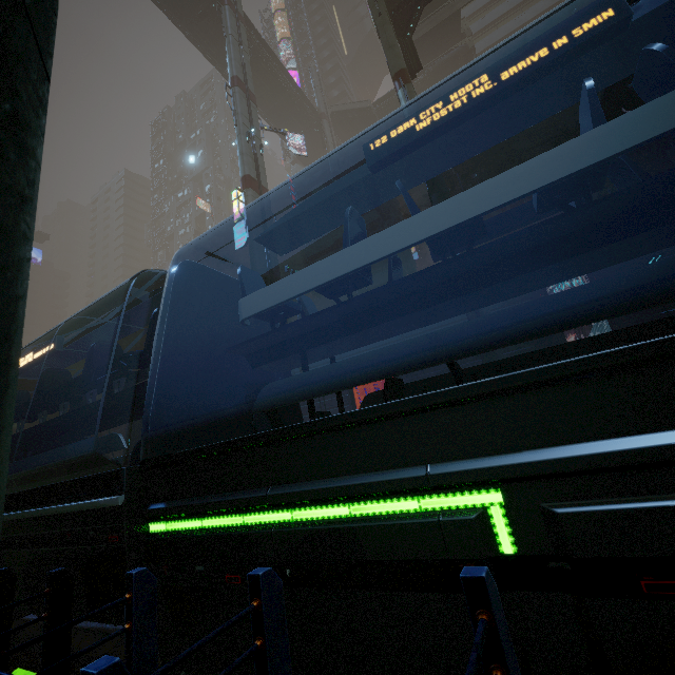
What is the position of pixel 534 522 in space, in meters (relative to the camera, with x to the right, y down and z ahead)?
(1.06, 1.00, 1.82)

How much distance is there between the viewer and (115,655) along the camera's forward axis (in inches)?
189

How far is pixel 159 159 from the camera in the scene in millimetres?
78062

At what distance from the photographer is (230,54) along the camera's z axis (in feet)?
82.3

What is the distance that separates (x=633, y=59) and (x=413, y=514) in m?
4.59

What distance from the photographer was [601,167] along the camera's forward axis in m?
2.50

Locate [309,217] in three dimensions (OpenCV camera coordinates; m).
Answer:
(-0.38, -1.63, 4.60)

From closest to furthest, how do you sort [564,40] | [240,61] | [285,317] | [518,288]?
1. [564,40]
2. [518,288]
3. [285,317]
4. [240,61]

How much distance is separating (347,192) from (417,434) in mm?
3237

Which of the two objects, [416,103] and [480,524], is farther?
[416,103]

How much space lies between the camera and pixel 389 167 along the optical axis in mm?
3986

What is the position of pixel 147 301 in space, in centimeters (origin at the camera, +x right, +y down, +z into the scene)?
(-336, -64, 595)

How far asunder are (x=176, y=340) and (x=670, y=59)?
197 inches

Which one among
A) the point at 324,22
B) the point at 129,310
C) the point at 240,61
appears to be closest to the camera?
the point at 129,310

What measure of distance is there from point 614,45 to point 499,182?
84.9 inches

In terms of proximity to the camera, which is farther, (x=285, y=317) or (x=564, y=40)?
(x=285, y=317)

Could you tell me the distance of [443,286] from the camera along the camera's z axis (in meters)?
3.23

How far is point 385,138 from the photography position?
295 centimetres

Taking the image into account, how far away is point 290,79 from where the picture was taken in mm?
38531

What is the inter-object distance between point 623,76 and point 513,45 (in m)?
48.5

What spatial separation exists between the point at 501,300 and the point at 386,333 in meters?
1.27

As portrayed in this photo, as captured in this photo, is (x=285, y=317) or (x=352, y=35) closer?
(x=285, y=317)

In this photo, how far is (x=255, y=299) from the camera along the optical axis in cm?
346
